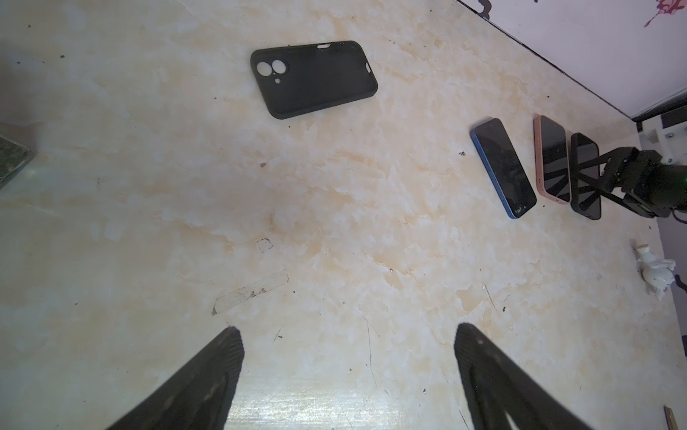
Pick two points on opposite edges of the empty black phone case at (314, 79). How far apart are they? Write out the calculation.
True span ≈ 8.3 cm
Edges: (306, 44), (322, 109)
Span in pixels = √((322 - 306)² + (109 - 44)²) = 67 px
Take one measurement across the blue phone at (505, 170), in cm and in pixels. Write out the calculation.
True span ≈ 14.6 cm
Edges: (483, 123), (525, 213)
Span in pixels = √((525 - 483)² + (213 - 123)²) = 99 px
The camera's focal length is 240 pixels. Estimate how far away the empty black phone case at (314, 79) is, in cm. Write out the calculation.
Distance = focal length · true span / span in pixels = 240 · 8.3 / 67 = 29.7 cm
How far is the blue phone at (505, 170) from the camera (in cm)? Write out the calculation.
Distance = focal length · true span / span in pixels = 240 · 14.6 / 99 = 35.4 cm
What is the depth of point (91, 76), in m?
0.212
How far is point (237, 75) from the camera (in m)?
0.261
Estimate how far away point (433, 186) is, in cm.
32.8
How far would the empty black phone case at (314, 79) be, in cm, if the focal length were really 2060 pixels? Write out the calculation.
Distance = focal length · true span / span in pixels = 2060 · 8.3 / 67 = 255.2 cm
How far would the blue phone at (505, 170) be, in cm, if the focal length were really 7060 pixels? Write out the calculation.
Distance = focal length · true span / span in pixels = 7060 · 14.6 / 99 = 1041.2 cm
